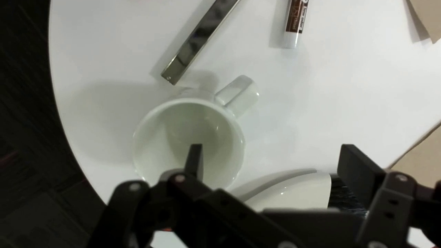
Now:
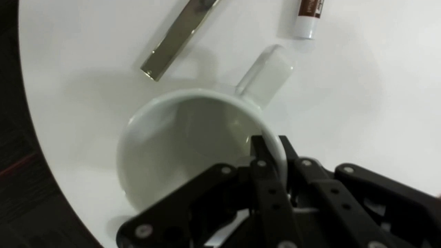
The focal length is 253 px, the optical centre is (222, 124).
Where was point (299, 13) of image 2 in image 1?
[286, 29]
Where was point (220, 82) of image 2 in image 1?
[224, 84]
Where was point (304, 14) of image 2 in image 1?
[290, 30]
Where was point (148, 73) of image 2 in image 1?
[167, 78]
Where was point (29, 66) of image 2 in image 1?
[59, 75]
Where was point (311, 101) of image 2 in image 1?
[296, 96]
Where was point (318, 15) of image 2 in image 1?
[301, 31]
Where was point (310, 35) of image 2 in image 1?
[294, 46]
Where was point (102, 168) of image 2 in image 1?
[125, 159]
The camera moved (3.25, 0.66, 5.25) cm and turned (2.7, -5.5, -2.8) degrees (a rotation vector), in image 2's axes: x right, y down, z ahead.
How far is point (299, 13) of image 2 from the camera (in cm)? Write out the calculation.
Match in image 1: (286, 29)
Lens distortion: small
With the camera's turn undone = (286, 29) rotated by (-2.7, 5.5, 2.8) degrees = (316, 44)
Shift in y = 44 - 13 = 31 px
Pixels from centre = 44 - 124 = -80 px
Depth = (focal length * move down - pixels from centre * move ahead) / shift = (253 * 0.66 - (-80) * 5.25) / 31 = (166.98 - (-420)) / 31 = 586.98 / 31 = 18.9 cm
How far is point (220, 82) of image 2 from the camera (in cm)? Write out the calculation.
Match in image 1: (224, 84)
Lens distortion: small
With the camera's turn undone = (224, 84) rotated by (-2.7, 5.5, 2.8) degrees = (250, 97)
Shift in x = 250 - 220 = 30 px
Pixels from centre = 250 - 222 = 28 px
Depth = (focal length * move right - pixels from centre * move ahead) / shift = (253 * 3.25 - 28 * 5.25) / 30 = (822.25 - 147) / 30 = 675.25 / 30 = 22.5 cm
